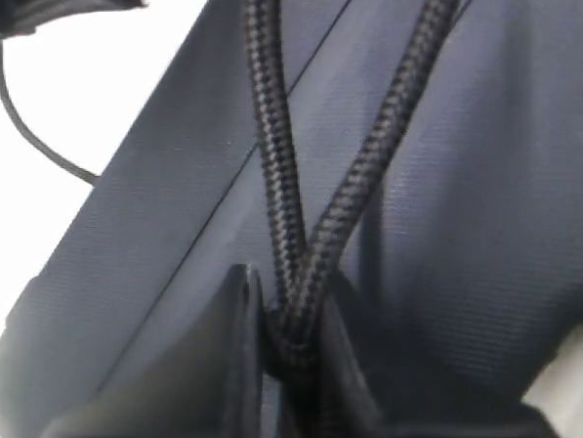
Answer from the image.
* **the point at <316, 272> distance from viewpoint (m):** 0.106
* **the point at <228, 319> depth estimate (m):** 0.089
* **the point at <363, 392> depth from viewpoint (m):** 0.063
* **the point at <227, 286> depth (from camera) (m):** 0.103
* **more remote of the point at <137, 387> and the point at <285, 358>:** point at <285, 358>
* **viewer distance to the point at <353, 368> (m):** 0.071
